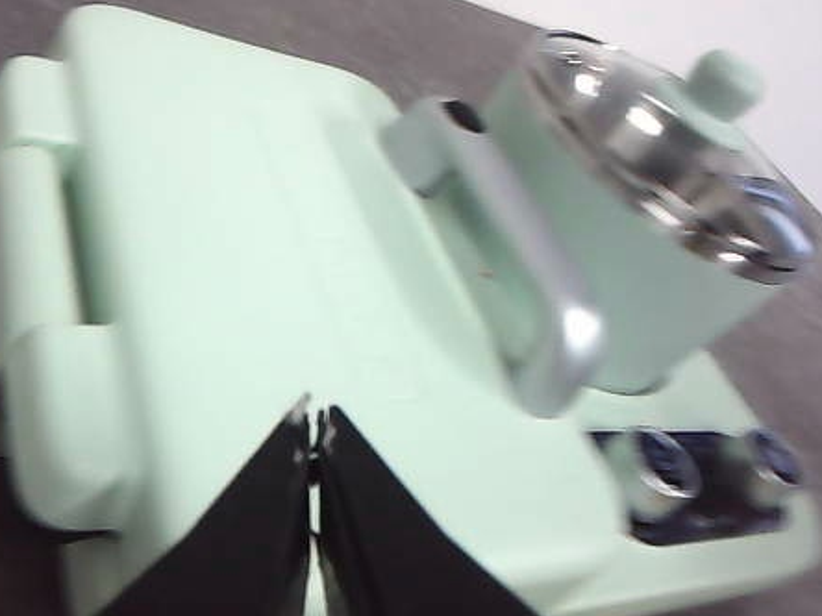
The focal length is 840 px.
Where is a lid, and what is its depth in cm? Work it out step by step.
Position in the image: (660, 135)
Endpoints: (559, 32), (804, 226)
Span in the image = sqrt((804 - 559)^2 + (226 - 32)^2) = 313 px
Physical span: about 14.2 cm
Depth = focal length * physical span / span in the image = 840 * 14.2 / 313 = 38.1 cm
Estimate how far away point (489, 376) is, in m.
0.286
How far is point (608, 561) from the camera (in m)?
0.261
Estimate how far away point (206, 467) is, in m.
0.211
